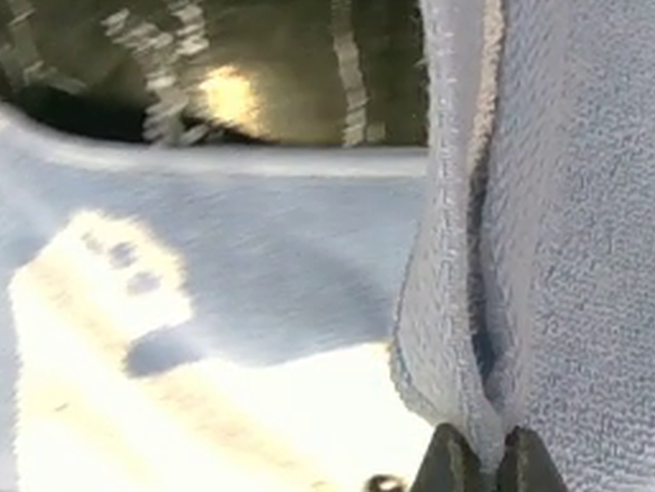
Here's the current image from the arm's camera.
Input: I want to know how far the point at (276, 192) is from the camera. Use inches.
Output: 11.0
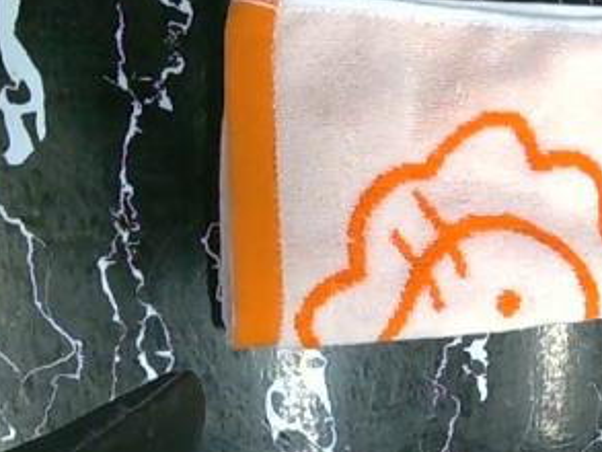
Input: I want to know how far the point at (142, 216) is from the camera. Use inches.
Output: 10.8
